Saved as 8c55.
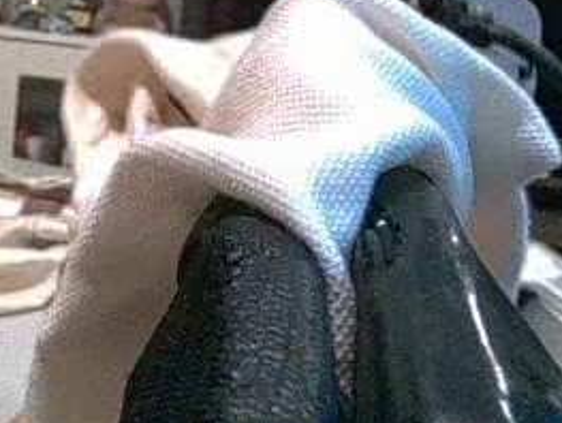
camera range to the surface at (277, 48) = 9.4 centimeters
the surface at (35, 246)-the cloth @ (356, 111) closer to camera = the cloth @ (356, 111)
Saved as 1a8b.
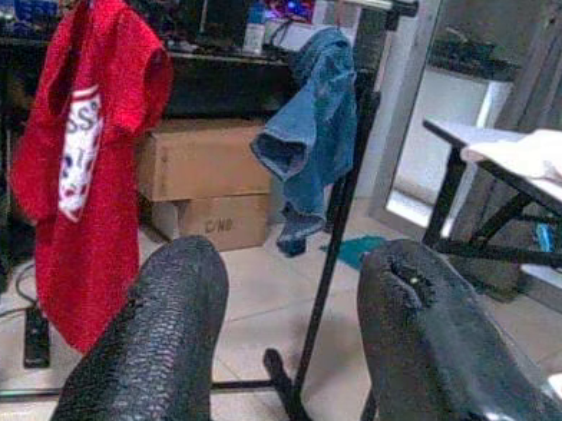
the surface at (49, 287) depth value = 95.8 centimeters
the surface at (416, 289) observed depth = 7.8 centimeters
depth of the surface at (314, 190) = 93.6 centimeters
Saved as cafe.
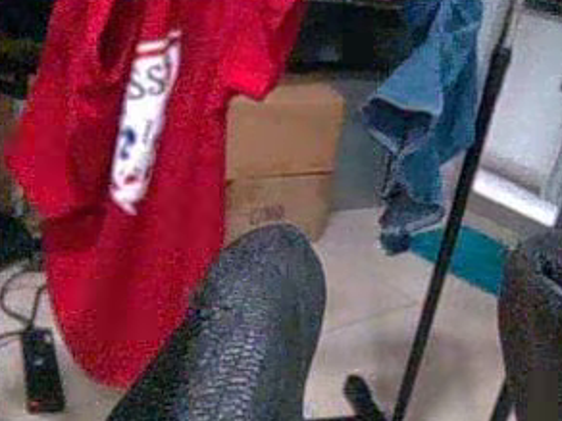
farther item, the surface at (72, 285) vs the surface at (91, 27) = the surface at (72, 285)
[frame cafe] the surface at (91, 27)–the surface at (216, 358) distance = 88.1 centimeters
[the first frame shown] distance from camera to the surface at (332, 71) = 8.6 centimeters
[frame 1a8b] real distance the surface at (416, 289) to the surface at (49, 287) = 97.9 centimeters
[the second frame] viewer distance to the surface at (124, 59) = 77.9 centimeters
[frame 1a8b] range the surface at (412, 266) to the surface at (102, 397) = 4.6 centimeters
